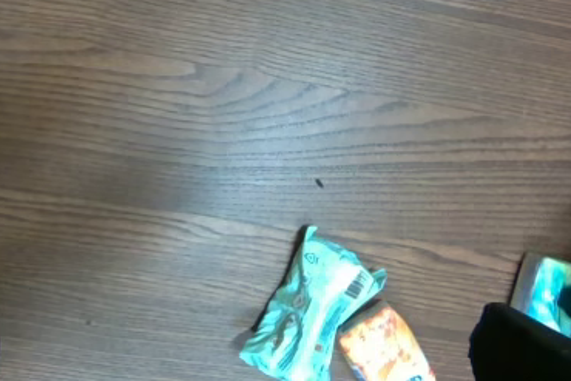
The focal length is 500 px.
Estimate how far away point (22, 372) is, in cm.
39.3
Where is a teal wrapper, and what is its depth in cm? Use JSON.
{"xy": [327, 287], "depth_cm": 39.6}
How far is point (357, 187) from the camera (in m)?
0.429
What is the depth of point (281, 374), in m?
0.383
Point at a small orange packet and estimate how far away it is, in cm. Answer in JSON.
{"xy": [378, 346], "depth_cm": 40.3}
